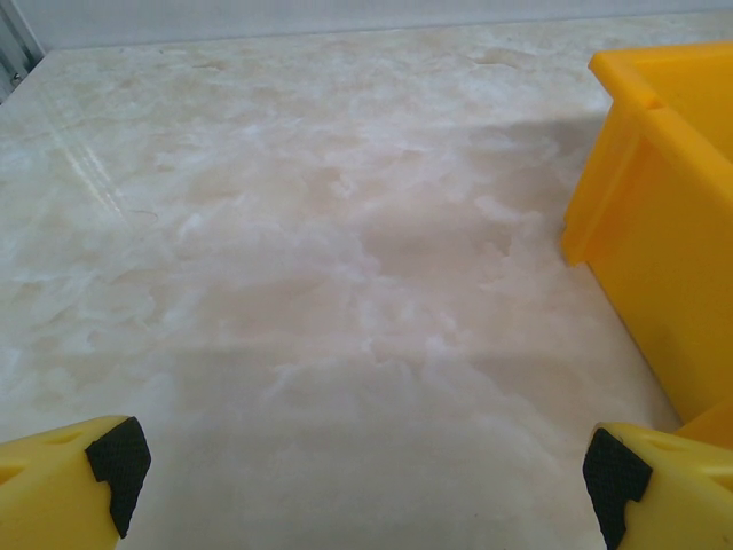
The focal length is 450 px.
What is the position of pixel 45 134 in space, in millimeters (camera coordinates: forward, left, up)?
(299, 211, 97)

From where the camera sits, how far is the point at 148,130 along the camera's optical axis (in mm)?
294

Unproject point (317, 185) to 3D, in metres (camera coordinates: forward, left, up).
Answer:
(0.248, 0.023, 0.052)

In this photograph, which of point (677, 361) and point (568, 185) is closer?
point (677, 361)

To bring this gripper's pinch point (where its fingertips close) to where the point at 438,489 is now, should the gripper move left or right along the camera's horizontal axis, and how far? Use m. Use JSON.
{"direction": "right", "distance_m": 0.025}

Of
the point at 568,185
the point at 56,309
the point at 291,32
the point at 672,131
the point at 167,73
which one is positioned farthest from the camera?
the point at 291,32

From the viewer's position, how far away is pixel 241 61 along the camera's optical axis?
1.133ft

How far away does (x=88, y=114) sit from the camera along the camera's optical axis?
12.26 inches

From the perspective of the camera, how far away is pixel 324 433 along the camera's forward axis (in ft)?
0.533

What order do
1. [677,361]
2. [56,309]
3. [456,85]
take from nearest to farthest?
[677,361] → [56,309] → [456,85]

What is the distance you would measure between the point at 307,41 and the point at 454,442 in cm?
32.6

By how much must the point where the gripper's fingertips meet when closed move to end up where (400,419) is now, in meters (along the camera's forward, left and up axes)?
(0.070, -0.014, -0.017)

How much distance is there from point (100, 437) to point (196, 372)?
10.3 cm

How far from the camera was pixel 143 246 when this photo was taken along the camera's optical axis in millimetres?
227

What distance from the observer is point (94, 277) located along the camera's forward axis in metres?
0.216

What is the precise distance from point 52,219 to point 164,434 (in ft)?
0.505

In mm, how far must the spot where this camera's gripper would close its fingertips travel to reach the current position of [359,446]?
69

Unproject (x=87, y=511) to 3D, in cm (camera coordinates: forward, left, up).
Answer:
(7.7, 4.7, -4.0)

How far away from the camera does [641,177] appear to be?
0.151 m

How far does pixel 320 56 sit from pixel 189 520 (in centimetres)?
31.7

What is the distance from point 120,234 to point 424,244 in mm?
157

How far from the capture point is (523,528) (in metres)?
0.140

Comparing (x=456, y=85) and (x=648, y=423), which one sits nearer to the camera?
(x=648, y=423)

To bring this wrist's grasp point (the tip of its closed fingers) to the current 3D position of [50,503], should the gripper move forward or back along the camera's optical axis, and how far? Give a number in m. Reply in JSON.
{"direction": "back", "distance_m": 0.026}

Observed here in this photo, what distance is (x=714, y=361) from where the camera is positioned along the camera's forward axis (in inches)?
5.33

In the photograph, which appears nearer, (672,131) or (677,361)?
(672,131)

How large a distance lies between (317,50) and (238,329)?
0.826ft
